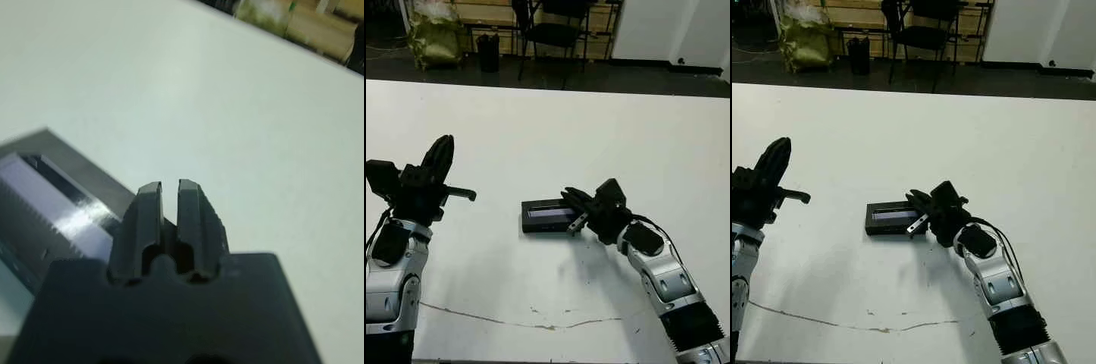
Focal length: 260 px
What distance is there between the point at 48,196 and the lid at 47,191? 0.003 m
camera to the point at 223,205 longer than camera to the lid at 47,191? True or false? true
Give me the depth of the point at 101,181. 0.122 m
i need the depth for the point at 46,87 0.217 m
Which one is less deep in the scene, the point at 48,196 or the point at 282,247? the point at 48,196
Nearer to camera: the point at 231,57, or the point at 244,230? the point at 244,230
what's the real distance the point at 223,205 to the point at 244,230 0.021 m
